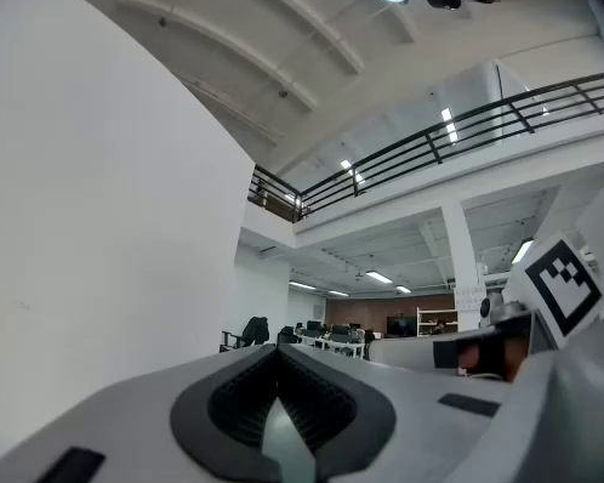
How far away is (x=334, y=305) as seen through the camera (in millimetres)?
7827

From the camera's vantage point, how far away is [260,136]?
4.988m

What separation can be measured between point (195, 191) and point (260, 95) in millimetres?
4880

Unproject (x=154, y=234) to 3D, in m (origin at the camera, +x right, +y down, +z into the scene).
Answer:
(-0.539, -0.034, 0.549)

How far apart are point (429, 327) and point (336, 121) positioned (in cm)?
709.4

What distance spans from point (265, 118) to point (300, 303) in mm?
6516

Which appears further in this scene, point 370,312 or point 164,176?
point 370,312

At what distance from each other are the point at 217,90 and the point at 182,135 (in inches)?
190.58

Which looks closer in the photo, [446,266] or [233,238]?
[233,238]

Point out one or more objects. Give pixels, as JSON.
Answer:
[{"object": "white wall", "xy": [72, 212]}]

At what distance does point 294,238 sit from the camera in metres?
3.335

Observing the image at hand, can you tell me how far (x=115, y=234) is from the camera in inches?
17.30

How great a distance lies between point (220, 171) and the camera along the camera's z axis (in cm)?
84.7

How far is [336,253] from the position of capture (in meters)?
4.135

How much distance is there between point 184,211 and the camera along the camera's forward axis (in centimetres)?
66.5

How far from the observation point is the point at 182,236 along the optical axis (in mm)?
637

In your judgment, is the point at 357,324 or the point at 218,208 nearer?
the point at 218,208

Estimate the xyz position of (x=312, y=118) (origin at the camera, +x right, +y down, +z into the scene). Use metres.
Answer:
(0.342, -3.275, 4.454)
